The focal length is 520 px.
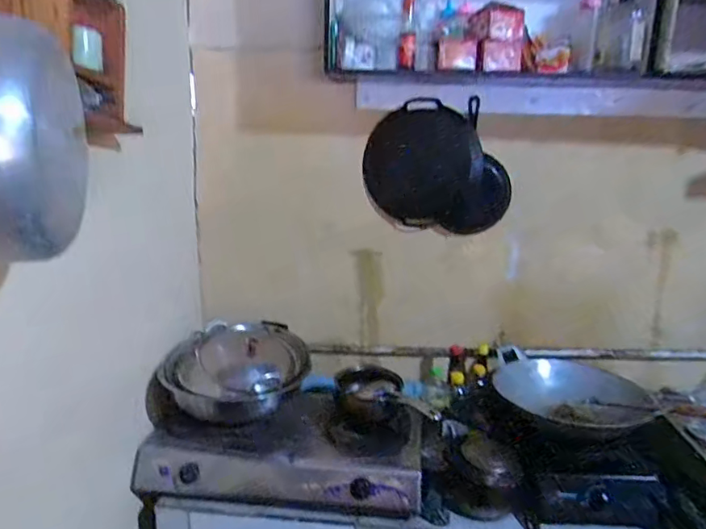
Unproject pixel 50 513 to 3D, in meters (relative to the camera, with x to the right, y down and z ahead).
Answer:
(-0.865, 0.712, 1.488)

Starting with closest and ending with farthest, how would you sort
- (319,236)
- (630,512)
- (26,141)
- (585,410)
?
(26,141) → (630,512) → (585,410) → (319,236)

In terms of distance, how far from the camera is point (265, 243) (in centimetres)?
170.2

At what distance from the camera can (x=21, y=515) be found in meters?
1.449

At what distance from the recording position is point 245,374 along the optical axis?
1330 millimetres

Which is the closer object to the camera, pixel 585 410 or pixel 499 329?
pixel 585 410

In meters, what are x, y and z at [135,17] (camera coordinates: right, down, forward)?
(-0.617, -0.704, 1.481)

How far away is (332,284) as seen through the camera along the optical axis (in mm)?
1685

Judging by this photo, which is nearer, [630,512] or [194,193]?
[630,512]

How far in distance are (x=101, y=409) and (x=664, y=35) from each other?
1.848 meters

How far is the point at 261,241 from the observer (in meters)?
1.700

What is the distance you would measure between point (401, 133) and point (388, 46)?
0.920 feet

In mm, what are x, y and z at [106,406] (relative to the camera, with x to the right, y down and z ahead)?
(-760, 440, 1608)

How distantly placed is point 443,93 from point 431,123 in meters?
0.089

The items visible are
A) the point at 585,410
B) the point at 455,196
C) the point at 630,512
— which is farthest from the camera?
the point at 455,196

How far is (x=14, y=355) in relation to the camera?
1469 mm

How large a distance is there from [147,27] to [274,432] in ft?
3.891

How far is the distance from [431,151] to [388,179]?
0.497 feet

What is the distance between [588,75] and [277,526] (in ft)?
4.538

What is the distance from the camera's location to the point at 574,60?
1.264 meters

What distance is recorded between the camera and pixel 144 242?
1603 millimetres

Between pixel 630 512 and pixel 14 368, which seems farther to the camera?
pixel 14 368

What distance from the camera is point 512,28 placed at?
125.1 cm
